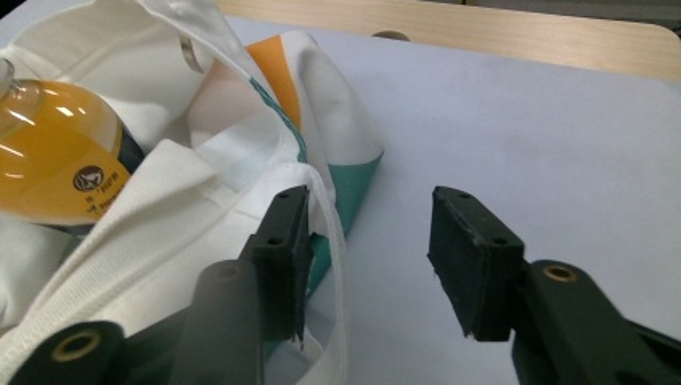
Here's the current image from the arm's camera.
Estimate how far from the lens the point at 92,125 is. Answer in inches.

~5.5in.

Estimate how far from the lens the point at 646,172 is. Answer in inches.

~8.8in.

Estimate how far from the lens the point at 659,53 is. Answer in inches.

~11.6in.

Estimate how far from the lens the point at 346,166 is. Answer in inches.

~8.7in.

